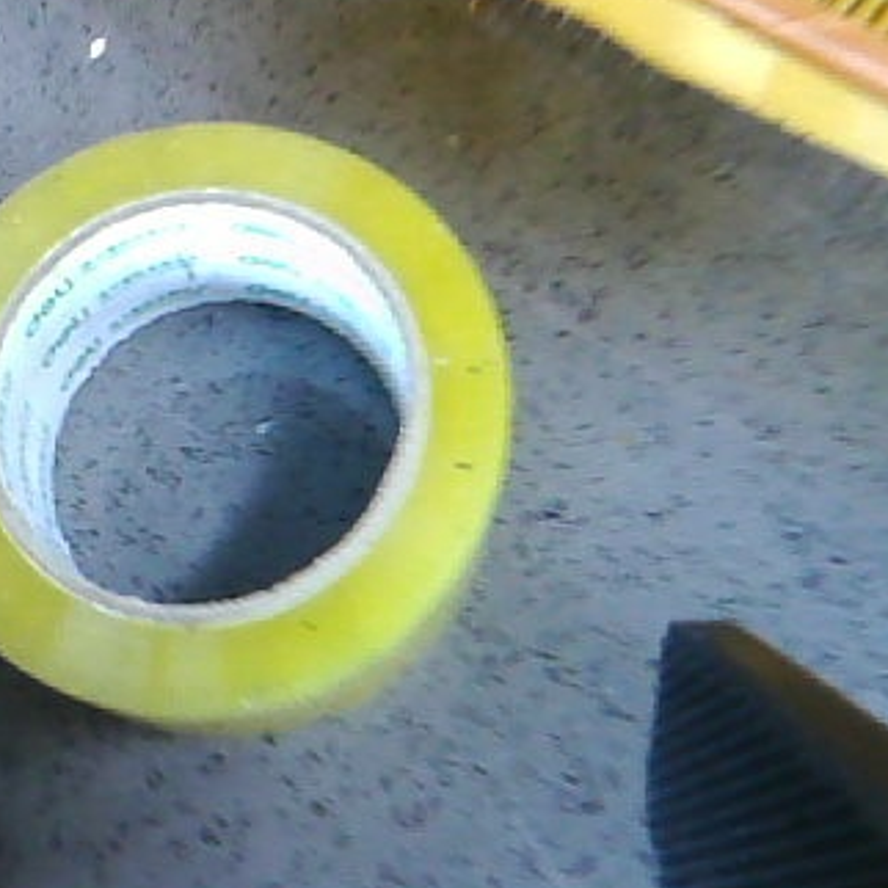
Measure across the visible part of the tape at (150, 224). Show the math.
Physical size ≈ 11.4 cm
Edge pixels: (106, 708), (297, 135)
Apparent size = √((297 − 106)² + (708 − 135)²) = 604 px
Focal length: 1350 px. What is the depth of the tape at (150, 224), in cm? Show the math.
Depth = focal length × physical size / apparent size = 1350 × 11.4 / 604 = 25.5 cm
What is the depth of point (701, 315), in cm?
29.2
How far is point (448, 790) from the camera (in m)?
0.264
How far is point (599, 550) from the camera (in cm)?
27.7
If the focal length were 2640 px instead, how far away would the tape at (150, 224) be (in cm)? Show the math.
Depth = focal length × physical size / apparent size = 2640 × 11.4 / 604 = 49.8 cm
